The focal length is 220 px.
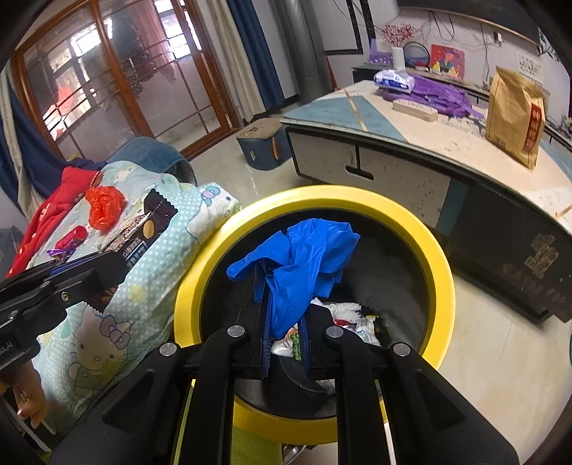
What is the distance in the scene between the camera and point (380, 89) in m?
0.778

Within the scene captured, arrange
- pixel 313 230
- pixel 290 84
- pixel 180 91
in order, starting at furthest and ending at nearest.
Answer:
pixel 290 84 → pixel 180 91 → pixel 313 230

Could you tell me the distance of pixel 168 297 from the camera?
0.650 ft

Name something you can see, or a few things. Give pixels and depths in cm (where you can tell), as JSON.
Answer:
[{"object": "crumpled blue glove", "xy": [297, 261], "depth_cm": 9.8}, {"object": "round bin", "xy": [438, 264], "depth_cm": 16.1}, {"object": "small red tube-shaped wrapper", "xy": [72, 236]}]

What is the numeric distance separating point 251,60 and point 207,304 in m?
2.065

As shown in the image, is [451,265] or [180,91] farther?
[180,91]

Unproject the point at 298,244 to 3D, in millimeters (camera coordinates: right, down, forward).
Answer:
(7, 4, 104)

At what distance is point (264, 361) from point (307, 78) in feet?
7.631

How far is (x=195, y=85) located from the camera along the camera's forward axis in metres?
1.585

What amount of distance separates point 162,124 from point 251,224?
1951mm

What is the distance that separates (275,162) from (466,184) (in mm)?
1066

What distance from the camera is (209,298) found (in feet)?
0.771

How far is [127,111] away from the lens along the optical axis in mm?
1255

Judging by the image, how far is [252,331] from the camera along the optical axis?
0.079 m

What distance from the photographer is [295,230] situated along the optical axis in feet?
0.369

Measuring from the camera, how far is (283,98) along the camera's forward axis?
6.277 ft

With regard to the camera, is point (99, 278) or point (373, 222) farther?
point (373, 222)

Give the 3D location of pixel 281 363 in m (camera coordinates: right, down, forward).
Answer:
(-0.004, 0.234, 0.351)
